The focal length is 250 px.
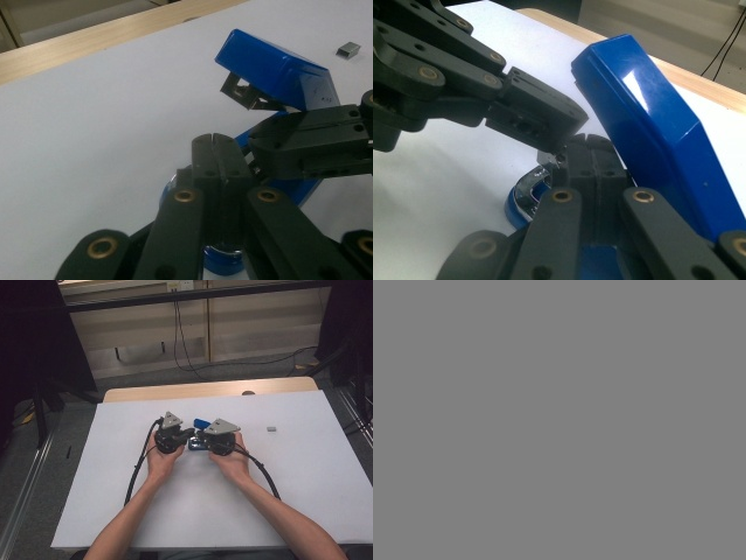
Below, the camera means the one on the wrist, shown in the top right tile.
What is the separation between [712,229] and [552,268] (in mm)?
53

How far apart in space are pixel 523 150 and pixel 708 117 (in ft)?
0.561

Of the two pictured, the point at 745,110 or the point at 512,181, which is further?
the point at 745,110

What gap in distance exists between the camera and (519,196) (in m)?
0.130

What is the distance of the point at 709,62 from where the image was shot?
1.170 meters

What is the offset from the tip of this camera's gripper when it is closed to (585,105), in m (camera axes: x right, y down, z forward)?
(0.013, -0.037, 0.112)

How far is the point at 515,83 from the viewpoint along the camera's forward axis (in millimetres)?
98

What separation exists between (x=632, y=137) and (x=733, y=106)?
0.941 ft

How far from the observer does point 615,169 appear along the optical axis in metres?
0.070

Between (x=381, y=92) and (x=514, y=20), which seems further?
(x=514, y=20)

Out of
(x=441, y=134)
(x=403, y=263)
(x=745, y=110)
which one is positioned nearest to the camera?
(x=403, y=263)

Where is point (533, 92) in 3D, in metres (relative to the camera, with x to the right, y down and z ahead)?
(-0.010, -0.019, 0.101)

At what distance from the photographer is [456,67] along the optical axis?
3.30 inches

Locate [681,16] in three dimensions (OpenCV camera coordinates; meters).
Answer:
(0.563, -0.574, 1.152)

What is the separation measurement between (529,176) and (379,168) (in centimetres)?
9.5

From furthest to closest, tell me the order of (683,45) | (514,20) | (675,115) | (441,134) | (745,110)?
(683,45)
(514,20)
(745,110)
(441,134)
(675,115)

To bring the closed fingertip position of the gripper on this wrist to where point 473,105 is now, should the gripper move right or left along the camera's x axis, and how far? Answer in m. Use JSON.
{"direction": "left", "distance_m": 0.041}

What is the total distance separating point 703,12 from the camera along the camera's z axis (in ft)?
3.592

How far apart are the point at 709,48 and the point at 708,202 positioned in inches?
52.25

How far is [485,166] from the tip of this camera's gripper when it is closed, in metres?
0.078

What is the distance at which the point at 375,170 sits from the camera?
0.153 m

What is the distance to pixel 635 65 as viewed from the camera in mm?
75

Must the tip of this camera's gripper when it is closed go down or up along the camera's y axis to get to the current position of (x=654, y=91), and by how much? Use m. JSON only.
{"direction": "up", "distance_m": 0.020}

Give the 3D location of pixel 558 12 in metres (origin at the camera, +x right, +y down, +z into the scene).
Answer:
(-0.002, -0.533, 1.052)

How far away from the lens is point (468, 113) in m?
0.091

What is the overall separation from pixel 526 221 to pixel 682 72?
12.45 inches

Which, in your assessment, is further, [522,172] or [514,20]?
[514,20]
